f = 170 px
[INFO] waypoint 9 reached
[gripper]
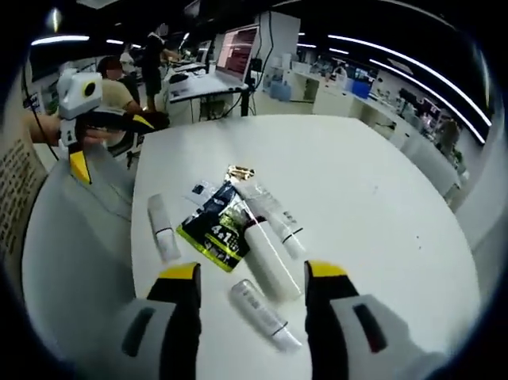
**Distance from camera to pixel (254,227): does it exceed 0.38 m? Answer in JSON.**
{"answer": false}

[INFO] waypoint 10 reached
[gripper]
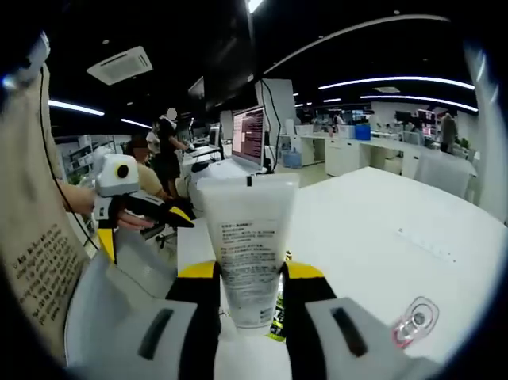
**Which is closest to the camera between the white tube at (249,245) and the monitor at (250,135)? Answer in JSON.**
{"answer": "white tube"}

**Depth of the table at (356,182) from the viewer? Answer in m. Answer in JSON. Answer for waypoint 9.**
{"answer_m": 0.392}

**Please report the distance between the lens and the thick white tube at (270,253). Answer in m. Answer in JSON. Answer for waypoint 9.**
{"answer_m": 0.209}

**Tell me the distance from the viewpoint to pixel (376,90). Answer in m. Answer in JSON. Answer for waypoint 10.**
{"answer_m": 3.271}

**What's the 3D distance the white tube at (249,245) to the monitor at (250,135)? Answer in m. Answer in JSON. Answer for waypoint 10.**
{"answer_m": 0.617}

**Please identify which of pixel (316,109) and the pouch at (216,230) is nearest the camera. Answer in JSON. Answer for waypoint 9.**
{"answer": "pouch at (216,230)"}

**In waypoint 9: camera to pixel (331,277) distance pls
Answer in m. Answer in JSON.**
{"answer_m": 0.080}

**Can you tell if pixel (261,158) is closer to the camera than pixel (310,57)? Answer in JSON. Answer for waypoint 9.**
{"answer": true}

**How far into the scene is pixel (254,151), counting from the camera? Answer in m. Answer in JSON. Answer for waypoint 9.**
{"answer_m": 0.437}

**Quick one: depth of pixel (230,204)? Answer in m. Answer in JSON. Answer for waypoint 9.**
{"answer_m": 0.299}

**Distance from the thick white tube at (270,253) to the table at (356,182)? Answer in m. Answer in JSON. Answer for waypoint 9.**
{"answer_m": 0.335}

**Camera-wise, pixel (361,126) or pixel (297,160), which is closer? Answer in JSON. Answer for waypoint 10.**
{"answer": "pixel (361,126)"}

